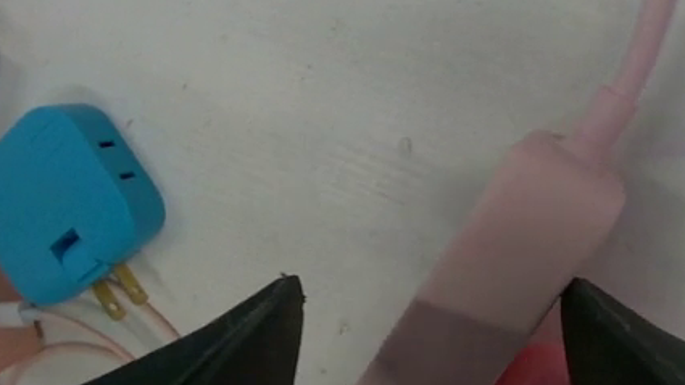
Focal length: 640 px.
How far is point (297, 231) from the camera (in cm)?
20.5
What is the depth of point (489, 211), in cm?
13.8
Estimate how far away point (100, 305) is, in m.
0.241
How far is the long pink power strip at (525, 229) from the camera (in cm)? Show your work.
True span ≈ 2.6 cm
Endpoints: (480, 202), (583, 264)
Span in pixels = sqrt((583 - 480)^2 + (264 - 202)^2) = 120 px
Depth = focal length * true span / span in pixels = 640 * 2.6 / 120 = 13.9 cm
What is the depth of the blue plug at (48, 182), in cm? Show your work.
True span ≈ 5.8 cm
Endpoints: (12, 127), (110, 275)
Span in pixels = sqrt((110 - 12)^2 + (275 - 127)^2) = 178 px
Depth = focal length * true span / span in pixels = 640 * 5.8 / 178 = 20.9 cm
